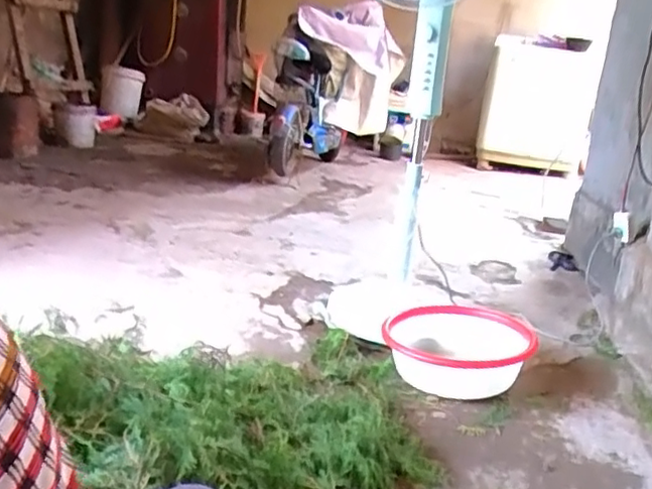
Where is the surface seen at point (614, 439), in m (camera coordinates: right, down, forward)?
(0.602, 0.406, 1.290)

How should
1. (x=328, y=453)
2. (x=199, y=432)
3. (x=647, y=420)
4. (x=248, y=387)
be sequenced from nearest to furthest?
(x=199, y=432)
(x=328, y=453)
(x=248, y=387)
(x=647, y=420)

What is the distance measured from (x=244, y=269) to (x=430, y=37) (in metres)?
0.93

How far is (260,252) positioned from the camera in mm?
2171

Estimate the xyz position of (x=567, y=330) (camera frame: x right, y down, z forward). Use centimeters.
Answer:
(70.5, 25.0, 181.2)

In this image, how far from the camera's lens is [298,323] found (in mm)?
1711

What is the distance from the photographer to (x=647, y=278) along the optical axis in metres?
1.73

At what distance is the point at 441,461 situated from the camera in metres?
1.17

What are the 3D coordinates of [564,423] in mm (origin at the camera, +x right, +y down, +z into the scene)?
(520, 391, 1351)

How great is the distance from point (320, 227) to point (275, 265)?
0.49 metres

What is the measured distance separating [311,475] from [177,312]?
805 mm

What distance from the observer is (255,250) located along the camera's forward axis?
2192mm

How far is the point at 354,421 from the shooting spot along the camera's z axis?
3.693 ft

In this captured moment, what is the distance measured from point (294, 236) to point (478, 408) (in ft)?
3.96

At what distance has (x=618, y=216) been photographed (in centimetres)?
189.0

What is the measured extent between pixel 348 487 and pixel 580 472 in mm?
469

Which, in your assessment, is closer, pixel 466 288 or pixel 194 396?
pixel 194 396

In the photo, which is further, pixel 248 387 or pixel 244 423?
pixel 248 387

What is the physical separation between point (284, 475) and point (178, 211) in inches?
75.61

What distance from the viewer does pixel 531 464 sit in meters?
1.19

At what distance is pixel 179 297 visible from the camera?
1.79 metres

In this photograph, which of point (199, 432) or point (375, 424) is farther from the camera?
point (375, 424)

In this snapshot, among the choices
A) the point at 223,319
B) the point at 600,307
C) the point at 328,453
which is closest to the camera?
the point at 328,453
